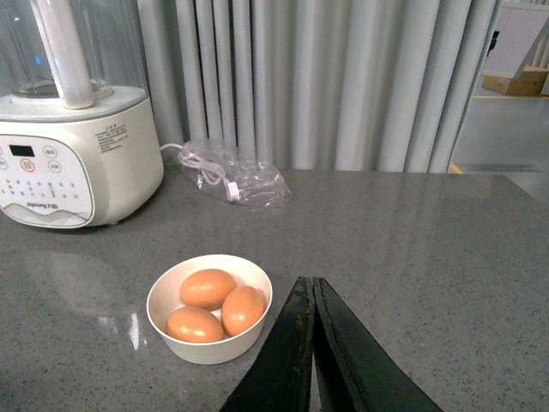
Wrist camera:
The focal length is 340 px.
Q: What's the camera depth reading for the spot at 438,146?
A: 681 mm
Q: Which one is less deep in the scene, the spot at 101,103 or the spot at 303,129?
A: the spot at 101,103
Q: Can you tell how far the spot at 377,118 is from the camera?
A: 688 mm
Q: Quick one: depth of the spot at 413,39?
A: 577 mm
